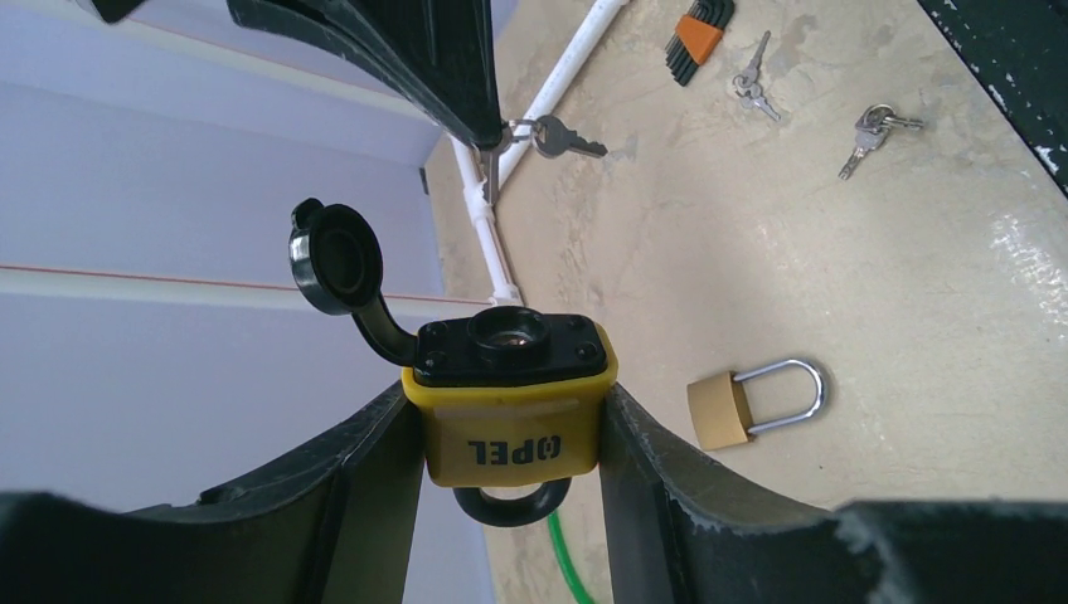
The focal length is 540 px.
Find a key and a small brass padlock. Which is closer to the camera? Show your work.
Key: pixel (869, 139), depth ~ 36.0 cm
Small brass padlock: pixel (721, 414), depth ~ 42.6 cm
Depths: 36.0 < 42.6
Answer: key
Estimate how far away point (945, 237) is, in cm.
32.3
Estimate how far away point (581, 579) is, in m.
0.578
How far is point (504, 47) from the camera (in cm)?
79.1
